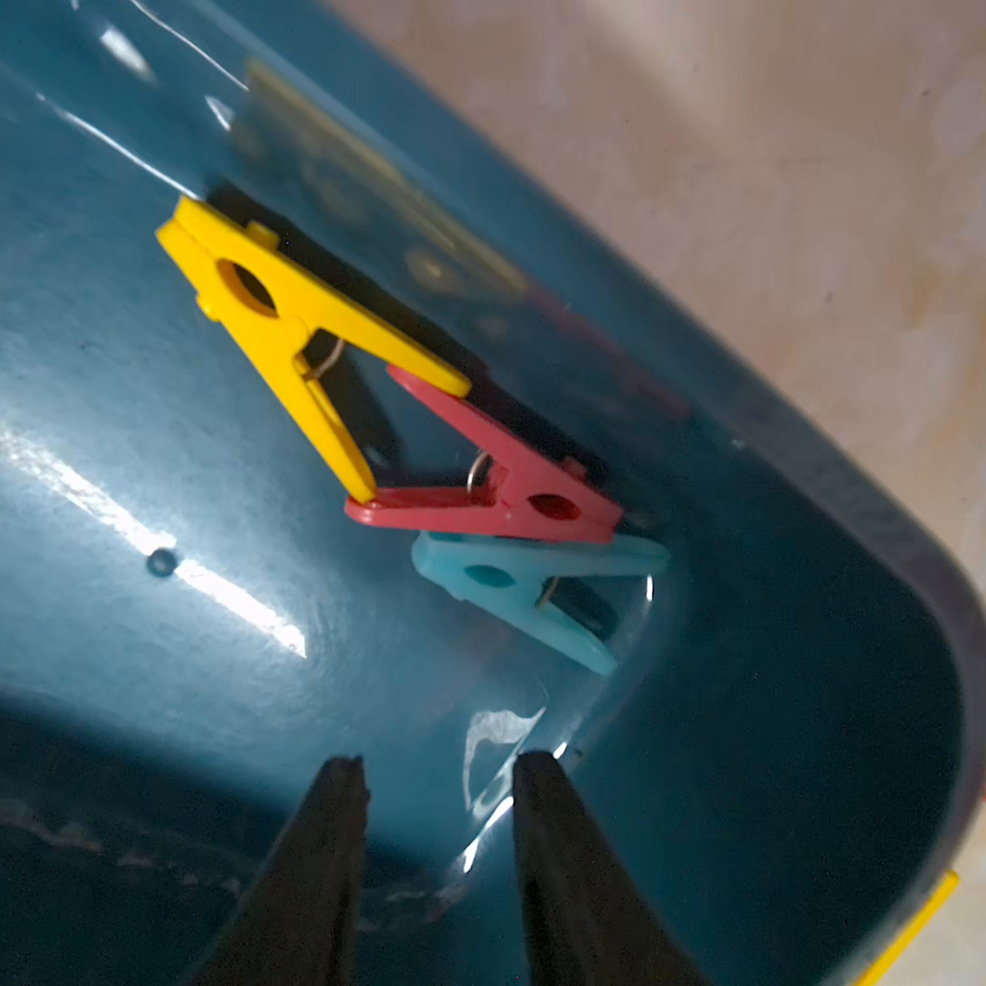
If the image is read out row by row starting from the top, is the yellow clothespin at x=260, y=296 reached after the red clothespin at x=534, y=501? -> no
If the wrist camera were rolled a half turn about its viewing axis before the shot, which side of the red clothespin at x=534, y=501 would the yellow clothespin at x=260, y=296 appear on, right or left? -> right
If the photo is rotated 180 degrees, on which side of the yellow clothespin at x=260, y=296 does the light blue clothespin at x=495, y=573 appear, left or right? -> left
